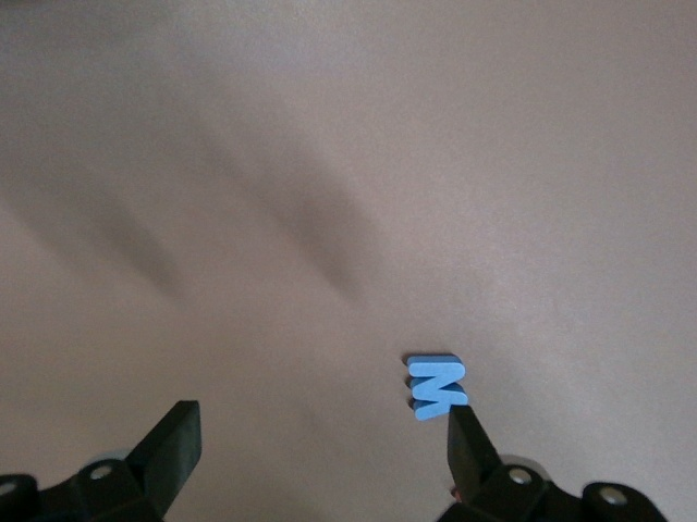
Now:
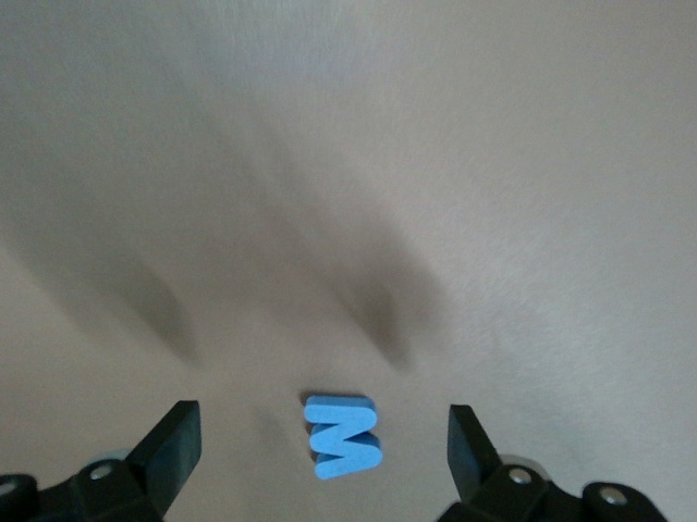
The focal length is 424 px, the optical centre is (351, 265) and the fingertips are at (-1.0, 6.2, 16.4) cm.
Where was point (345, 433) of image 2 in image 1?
[440, 383]
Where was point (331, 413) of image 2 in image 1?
[430, 369]
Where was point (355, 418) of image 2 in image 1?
[448, 371]
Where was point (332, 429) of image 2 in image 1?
[430, 380]
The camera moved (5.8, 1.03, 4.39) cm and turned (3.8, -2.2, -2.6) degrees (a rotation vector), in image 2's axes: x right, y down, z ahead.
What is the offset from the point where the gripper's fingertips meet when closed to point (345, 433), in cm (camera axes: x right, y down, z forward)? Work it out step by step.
Match in image 1: (440, 383)
Lens distortion: small
Without the rotation = (440, 383) rotated by (-3.8, 2.2, 2.6) degrees = (453, 420)
Shift in x = 453 − 345 = 108 px
Pixels from centre = 453 − 351 = 102 px
Depth = (focal length × move right − pixels from centre × move ahead) ÷ shift = (424 × 5.8 − 102 × 4.39) ÷ 108 = (2459.2 − 447.78) ÷ 108 = 2011.42 ÷ 108 = 18.6 cm
Right of the camera = (x − centre x) × depth ÷ focal length = (345 − 351) × 18.6 ÷ 424 = -0.3 cm
Down from the camera = (y − centre y) × depth ÷ focal length = (433 − 265) × 18.6 ÷ 424 = 7.4 cm
Offset = (right, down, depth) − fingertips = (-0.3, 7.4, 18.6) − (-1.0, 6.2, 16.4) = (0.7, 1.2, 2.2) cm
Between the fingers? no
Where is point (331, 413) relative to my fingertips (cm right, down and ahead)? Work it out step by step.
Match in image 1: (430, 369)
Lens distortion: small
Without the rotation = (430, 369) rotated by (-3.8, 2.2, 2.6) degrees = (443, 404)
Shift in x = 443 − 331 = 112 px
Pixels from centre = 443 − 351 = 92 px
Depth = (focal length × move right − pixels from centre × move ahead) ÷ shift = (424 × 5.8 − 92 × 4.39) ÷ 112 = (2459.2 − 403.88) ÷ 112 = 2055.32 ÷ 112 = 18.4 cm
Right of the camera = (x − centre x) × depth ÷ focal length = (331 − 351) × 18.4 ÷ 424 = -0.9 cm
Down from the camera = (y − centre y) × depth ÷ focal length = (413 − 265) × 18.4 ÷ 424 = 6.4 cm
Offset = (right, down, depth) − fingertips = (-0.9, 6.4, 18.4) − (-1.0, 6.2, 16.4) = (0.1, 0.2, 2.0) cm
Between the fingers? no
